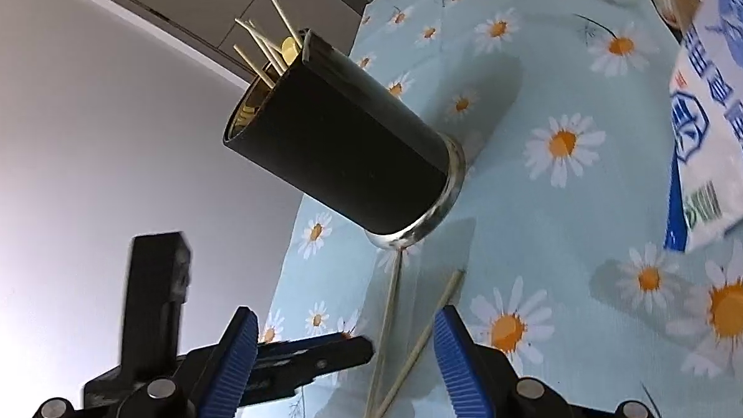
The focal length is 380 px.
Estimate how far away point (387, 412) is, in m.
0.247
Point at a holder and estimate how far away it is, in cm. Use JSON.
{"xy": [346, 150], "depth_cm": 25.7}
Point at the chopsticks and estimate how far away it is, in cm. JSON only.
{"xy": [409, 365], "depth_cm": 25.1}
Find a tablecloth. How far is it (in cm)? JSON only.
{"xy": [564, 243], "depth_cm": 20.2}
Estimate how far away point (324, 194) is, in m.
0.292
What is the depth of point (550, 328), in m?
0.186
